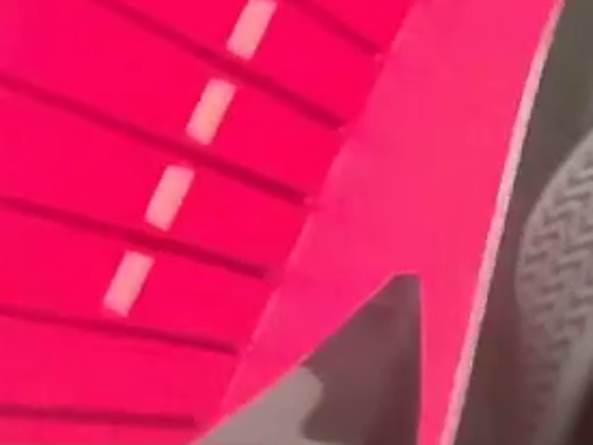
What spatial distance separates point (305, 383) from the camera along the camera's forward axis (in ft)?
0.234

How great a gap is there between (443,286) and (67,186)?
0.398 feet

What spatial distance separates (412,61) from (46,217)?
0.140 m

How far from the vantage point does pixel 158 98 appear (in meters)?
0.236

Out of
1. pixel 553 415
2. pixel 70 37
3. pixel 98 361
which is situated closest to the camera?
pixel 553 415

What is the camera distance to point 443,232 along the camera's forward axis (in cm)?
23.6

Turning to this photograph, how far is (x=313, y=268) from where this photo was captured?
10.72 inches

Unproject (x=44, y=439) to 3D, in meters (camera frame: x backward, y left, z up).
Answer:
(-0.253, 0.080, -0.070)

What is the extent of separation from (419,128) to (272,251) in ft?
0.242

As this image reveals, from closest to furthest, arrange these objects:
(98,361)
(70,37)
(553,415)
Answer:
(553,415), (70,37), (98,361)

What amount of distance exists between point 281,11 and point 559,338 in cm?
19.3

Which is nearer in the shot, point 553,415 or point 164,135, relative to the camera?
point 553,415

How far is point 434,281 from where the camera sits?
232mm

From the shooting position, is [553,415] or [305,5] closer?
[553,415]

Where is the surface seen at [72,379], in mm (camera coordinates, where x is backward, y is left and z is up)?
(-248, 70, -50)

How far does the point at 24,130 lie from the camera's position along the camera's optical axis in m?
0.219

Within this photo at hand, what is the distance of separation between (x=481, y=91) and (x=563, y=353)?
0.176 meters

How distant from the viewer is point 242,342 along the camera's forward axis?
28.2 cm

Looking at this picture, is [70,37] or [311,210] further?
[311,210]

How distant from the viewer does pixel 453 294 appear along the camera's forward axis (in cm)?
22.5

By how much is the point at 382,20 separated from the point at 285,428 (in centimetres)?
23.5

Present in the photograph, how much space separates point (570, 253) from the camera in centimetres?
8.3

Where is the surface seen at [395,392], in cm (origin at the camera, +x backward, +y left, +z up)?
(-7.3, -1.0, -1.7)
